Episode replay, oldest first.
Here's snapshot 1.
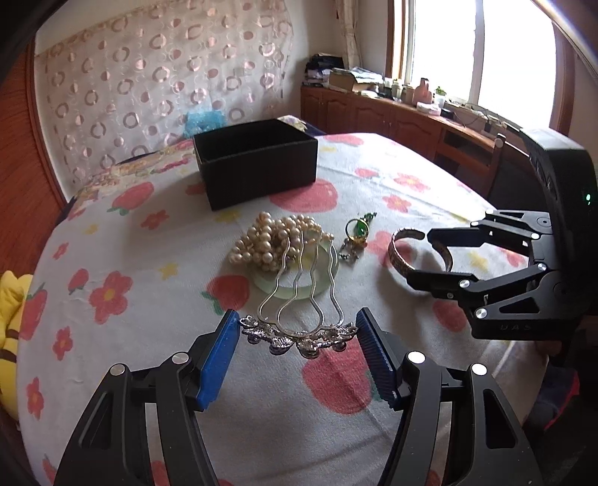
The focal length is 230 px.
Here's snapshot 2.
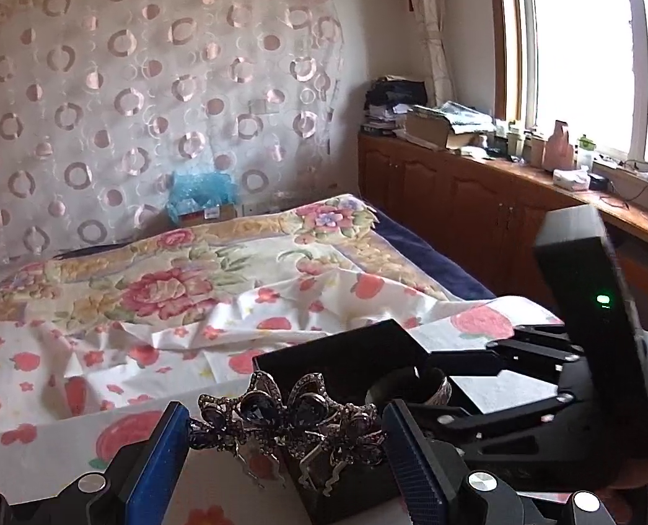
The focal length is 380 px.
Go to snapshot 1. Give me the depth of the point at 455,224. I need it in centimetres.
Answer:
22.7 cm.
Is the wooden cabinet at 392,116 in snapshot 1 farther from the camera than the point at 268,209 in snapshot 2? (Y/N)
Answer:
N.
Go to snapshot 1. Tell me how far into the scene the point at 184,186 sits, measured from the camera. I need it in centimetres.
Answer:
27.2 cm.
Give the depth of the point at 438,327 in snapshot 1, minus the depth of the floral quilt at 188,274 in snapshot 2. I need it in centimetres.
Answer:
-96.4 cm.
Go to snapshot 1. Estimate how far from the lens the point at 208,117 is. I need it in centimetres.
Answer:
163.4 cm.
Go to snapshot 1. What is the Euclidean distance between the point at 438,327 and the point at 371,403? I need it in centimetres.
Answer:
7.7 cm.
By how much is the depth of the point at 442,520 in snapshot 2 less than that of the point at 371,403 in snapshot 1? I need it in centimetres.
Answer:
4.5 cm.
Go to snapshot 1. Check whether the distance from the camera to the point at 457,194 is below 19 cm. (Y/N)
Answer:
N.
